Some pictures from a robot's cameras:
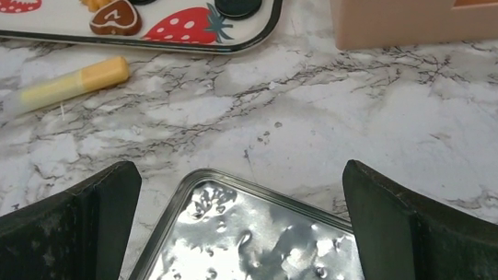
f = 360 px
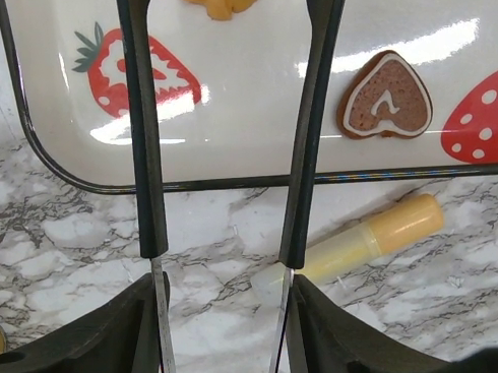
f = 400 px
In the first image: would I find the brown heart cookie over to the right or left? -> Left.
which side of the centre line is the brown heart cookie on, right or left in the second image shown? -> Right.
